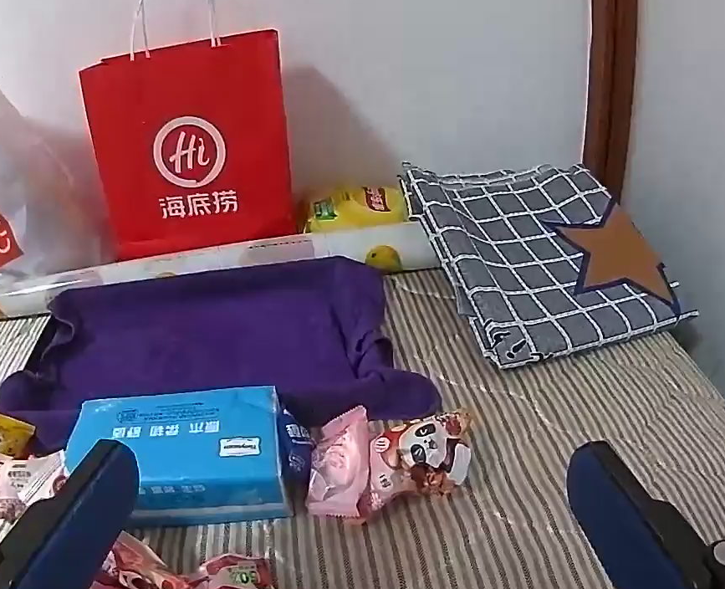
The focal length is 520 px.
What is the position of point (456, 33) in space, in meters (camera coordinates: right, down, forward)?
(0.128, -0.354, 0.628)

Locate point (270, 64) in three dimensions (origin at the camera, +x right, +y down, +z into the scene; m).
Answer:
(-0.095, -0.239, 0.492)

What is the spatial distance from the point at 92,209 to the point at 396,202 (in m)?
0.40

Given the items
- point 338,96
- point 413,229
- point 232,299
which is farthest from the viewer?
point 338,96

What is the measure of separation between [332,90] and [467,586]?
0.59 m

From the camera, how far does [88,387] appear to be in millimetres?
436

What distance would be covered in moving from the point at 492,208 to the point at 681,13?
1.213 ft

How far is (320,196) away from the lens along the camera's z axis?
0.67 metres

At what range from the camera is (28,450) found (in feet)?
1.15

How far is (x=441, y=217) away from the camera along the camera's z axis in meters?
0.55

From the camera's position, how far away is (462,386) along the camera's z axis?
44.2cm

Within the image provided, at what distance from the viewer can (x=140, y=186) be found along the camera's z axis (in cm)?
55.2

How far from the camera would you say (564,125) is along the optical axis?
0.72 m

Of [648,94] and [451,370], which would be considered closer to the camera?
[451,370]

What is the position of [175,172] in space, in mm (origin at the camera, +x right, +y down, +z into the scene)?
(-213, -139, 549)

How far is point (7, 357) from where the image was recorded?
479mm

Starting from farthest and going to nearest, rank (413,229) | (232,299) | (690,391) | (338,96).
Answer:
(338,96) > (413,229) > (232,299) > (690,391)

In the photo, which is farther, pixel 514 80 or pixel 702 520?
pixel 514 80

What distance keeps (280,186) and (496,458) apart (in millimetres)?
375

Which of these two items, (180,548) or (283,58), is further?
(283,58)

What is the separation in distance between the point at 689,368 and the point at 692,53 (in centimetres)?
38.3

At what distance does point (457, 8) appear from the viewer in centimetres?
61.0

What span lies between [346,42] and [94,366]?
49.6 cm
